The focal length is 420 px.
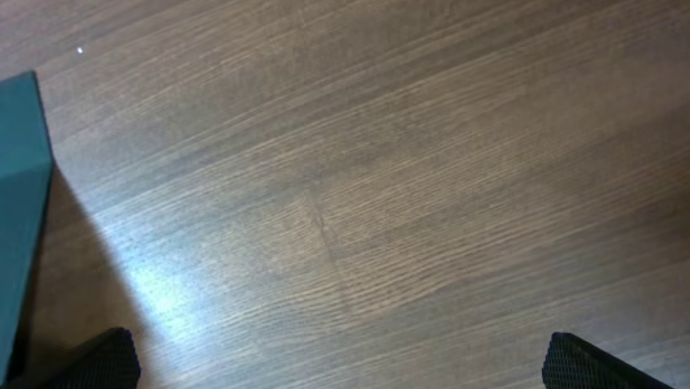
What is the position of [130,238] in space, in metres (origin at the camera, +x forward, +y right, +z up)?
(0.324, -0.166, -0.034)

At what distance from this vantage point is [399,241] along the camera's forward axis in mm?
296

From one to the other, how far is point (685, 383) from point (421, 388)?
0.549 feet

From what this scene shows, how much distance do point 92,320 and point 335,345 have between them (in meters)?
0.19

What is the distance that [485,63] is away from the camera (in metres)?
0.29

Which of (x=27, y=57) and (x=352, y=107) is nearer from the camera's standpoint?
(x=352, y=107)

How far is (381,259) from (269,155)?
0.11 metres

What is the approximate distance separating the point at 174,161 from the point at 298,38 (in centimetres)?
13.2

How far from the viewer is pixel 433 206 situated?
0.29 m

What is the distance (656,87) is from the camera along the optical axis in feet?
0.91

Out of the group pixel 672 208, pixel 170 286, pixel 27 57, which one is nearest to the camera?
pixel 672 208

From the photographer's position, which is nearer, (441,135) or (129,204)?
(441,135)

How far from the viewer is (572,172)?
0.927 ft

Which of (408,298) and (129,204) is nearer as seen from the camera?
(408,298)

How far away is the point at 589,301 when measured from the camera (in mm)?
278

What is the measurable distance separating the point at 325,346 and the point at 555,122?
0.729 feet

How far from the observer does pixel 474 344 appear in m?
0.29

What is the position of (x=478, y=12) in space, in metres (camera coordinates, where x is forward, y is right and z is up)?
(0.294, 0.093, 0.127)

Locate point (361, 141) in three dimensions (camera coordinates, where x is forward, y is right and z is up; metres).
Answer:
(0.302, 0.012, 0.038)

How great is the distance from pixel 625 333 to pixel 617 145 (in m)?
0.12

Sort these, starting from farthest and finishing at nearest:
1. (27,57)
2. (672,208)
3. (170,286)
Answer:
(27,57) → (170,286) → (672,208)

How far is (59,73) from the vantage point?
1.106ft

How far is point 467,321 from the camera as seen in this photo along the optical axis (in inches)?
11.36
